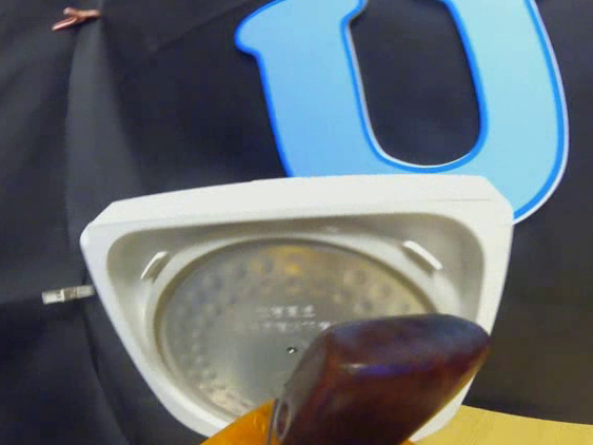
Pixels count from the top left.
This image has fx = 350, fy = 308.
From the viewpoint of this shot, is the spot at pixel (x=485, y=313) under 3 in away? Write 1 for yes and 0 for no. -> 0
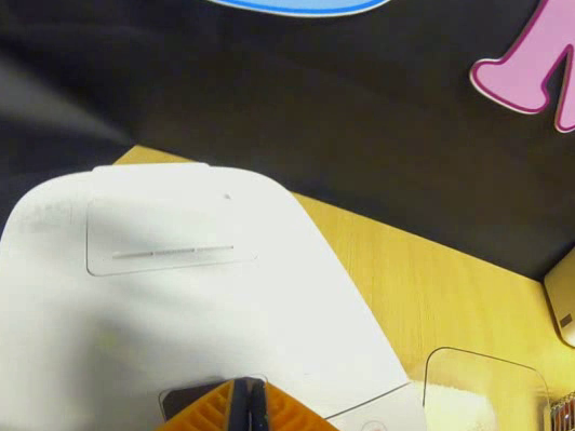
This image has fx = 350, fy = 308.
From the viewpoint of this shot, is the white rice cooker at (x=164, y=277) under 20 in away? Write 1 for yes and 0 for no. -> 1
